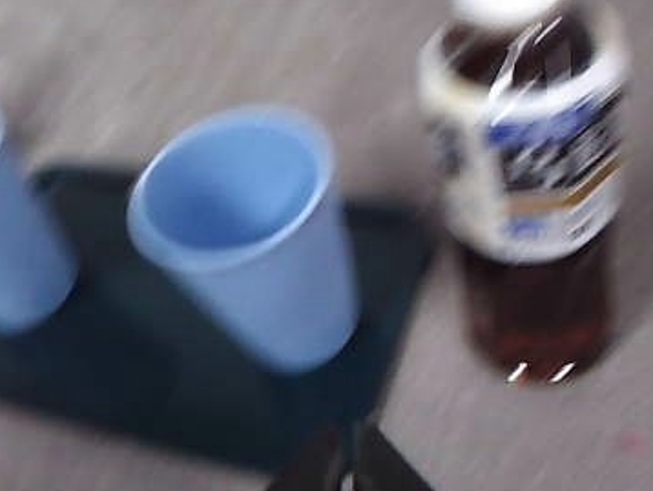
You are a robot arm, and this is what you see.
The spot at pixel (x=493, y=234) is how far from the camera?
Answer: 0.288 m
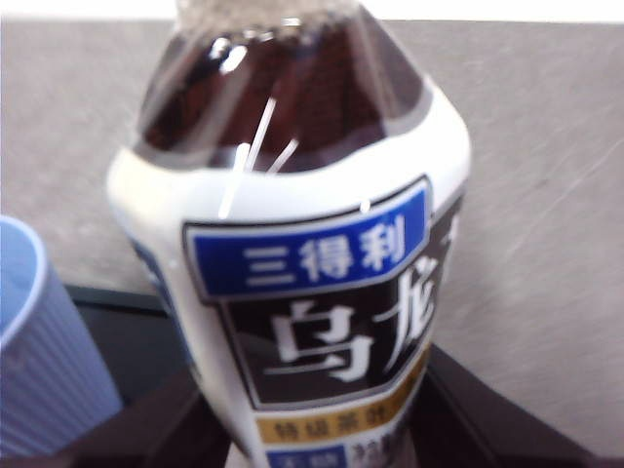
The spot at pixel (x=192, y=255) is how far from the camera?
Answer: 0.065 m
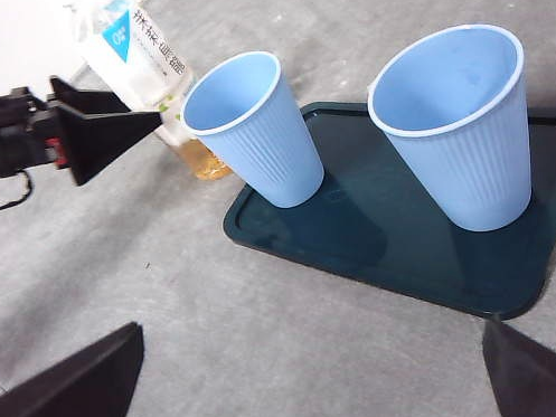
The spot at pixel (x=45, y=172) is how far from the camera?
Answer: 0.713 m
